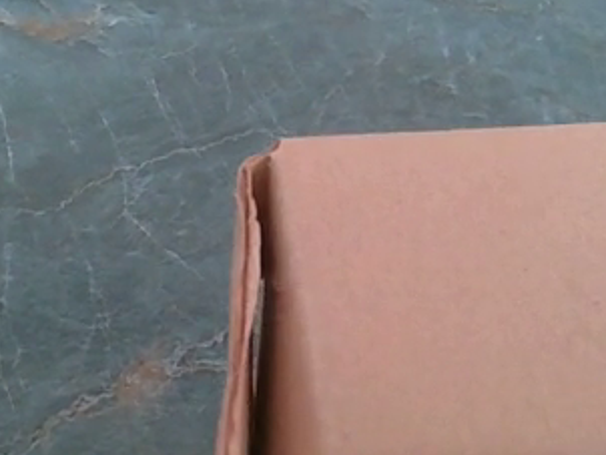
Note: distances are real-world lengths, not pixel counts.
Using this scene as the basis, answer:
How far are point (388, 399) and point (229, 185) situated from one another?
0.176 meters

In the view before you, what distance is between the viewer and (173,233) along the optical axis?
8.37 inches

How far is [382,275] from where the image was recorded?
62 mm

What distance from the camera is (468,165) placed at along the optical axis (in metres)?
0.069

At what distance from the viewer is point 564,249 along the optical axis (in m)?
0.064

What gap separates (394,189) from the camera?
6.8 centimetres

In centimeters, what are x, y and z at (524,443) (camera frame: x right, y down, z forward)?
(1.5, 1.5, 5.3)

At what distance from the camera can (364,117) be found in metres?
0.263

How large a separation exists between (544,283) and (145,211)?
0.529 feet

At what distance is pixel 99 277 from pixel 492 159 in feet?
0.478

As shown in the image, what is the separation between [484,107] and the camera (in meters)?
0.295

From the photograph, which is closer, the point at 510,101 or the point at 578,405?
the point at 578,405

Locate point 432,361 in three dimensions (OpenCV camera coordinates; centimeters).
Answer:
(0.9, 1.0, 5.7)

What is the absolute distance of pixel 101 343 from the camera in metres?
0.192

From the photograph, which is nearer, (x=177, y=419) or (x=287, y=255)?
(x=287, y=255)

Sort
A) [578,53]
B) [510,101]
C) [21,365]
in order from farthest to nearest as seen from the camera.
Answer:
[578,53] → [510,101] → [21,365]

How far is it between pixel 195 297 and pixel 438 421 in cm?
16.0

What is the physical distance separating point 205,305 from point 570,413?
0.161m

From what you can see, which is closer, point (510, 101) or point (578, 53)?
point (510, 101)

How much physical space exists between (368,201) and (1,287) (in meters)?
0.141

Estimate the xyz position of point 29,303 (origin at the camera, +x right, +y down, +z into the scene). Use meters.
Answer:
(-0.066, 0.018, 0.186)

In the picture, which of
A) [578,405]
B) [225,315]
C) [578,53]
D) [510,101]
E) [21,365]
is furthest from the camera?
[578,53]

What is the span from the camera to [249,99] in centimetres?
24.2
